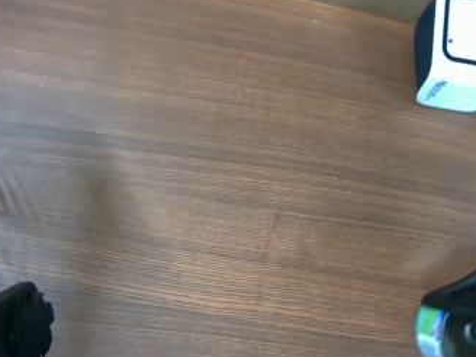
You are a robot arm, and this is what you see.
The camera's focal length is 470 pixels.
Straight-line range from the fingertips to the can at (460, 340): 0.347 m.
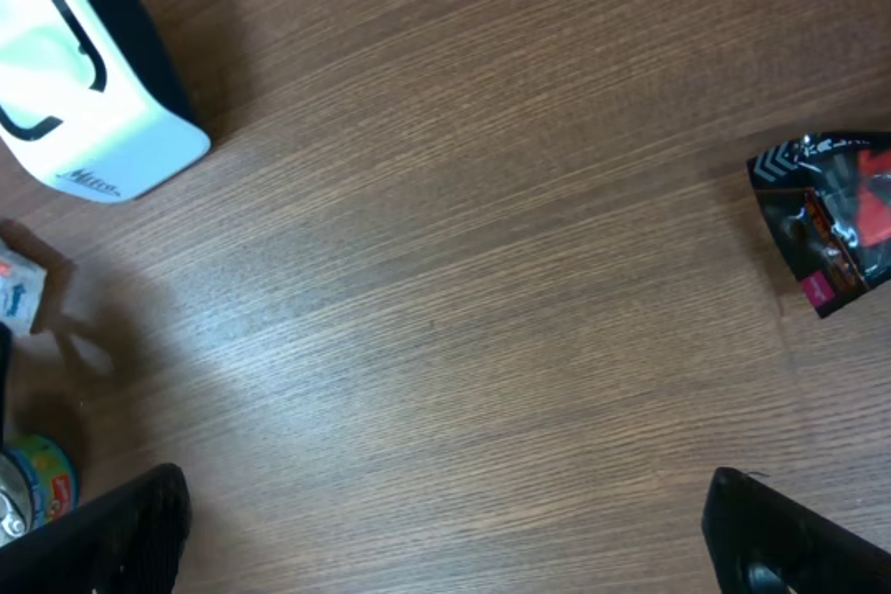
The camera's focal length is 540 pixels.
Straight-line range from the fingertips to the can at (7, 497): 0.383 m.
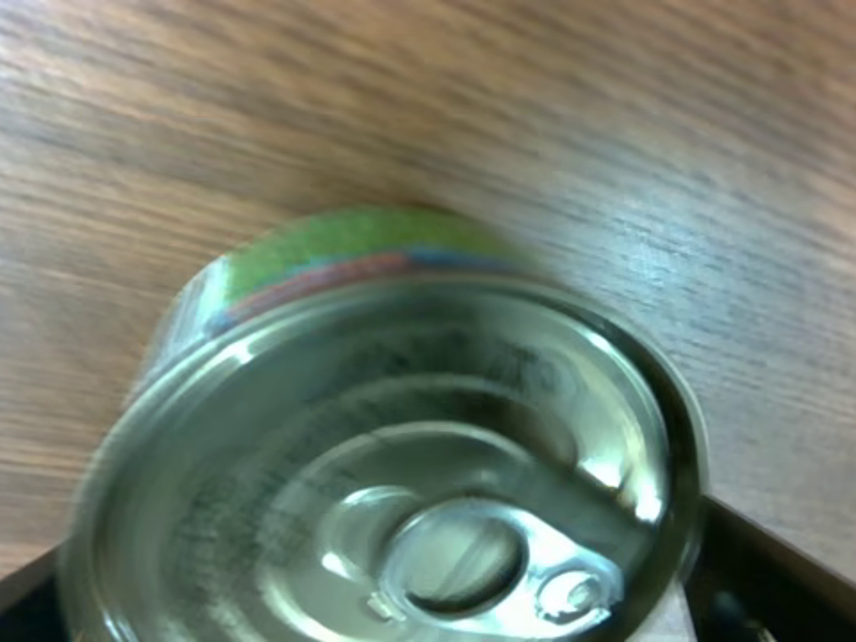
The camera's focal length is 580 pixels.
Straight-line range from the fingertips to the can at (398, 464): 0.032 m.
